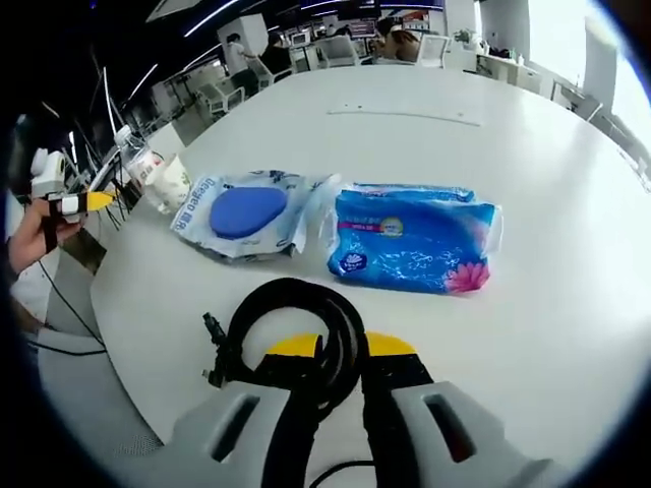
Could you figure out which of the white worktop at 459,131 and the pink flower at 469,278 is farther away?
I think the white worktop.
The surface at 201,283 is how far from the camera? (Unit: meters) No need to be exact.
Depth: 0.19m.
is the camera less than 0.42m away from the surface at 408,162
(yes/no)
Yes.
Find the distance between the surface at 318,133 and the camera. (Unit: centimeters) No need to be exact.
The camera is 32cm from the surface at 318,133.
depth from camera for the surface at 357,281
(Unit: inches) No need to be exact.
The surface at 357,281 sits about 6in away.
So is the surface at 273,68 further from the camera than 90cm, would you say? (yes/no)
Yes.
